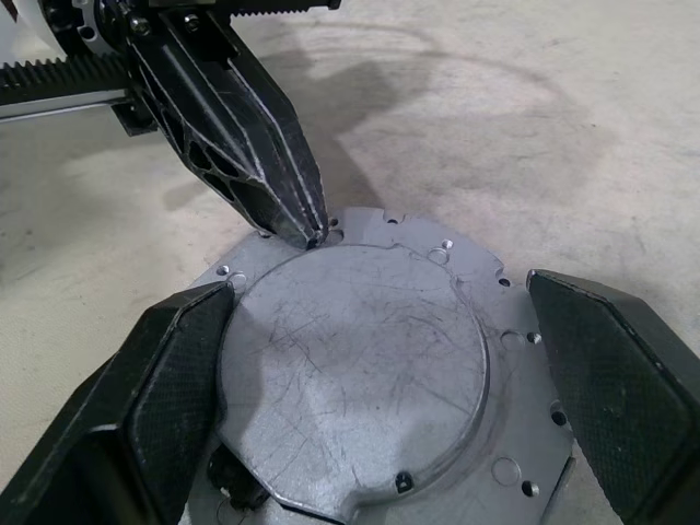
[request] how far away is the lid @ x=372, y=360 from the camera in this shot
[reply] ~8.5 cm
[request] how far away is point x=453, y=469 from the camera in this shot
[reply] ~7.6 cm
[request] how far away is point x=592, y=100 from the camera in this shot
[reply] ~17.6 cm
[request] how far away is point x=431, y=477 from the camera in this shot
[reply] ~7.4 cm
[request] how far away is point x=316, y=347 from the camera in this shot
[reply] ~8.7 cm
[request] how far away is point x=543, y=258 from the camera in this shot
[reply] ~13.5 cm
